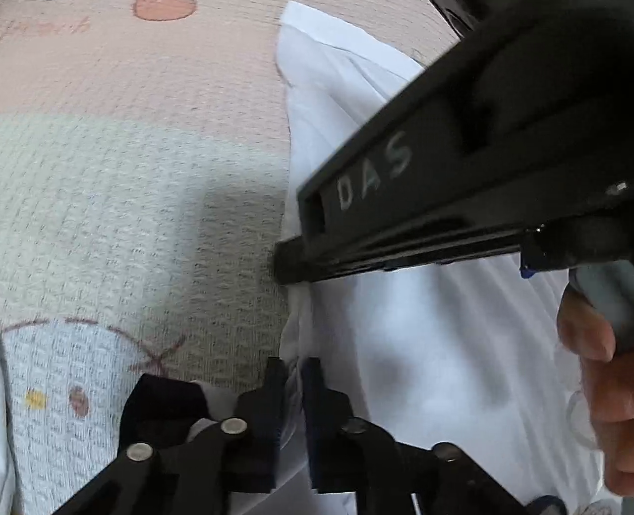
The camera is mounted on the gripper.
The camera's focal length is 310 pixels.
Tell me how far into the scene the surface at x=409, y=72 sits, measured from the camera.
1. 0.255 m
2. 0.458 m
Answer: 1
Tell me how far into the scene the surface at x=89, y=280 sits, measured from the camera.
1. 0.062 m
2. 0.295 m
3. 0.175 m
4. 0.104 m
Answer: 4
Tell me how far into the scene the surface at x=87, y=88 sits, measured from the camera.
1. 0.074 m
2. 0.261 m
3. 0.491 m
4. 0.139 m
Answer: 4
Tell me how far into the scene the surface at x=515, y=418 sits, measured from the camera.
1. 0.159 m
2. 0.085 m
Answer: 1
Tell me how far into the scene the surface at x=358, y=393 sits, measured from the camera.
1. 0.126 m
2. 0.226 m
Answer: 1
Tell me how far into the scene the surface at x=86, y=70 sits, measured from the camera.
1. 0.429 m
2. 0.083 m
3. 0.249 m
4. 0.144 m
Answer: 4
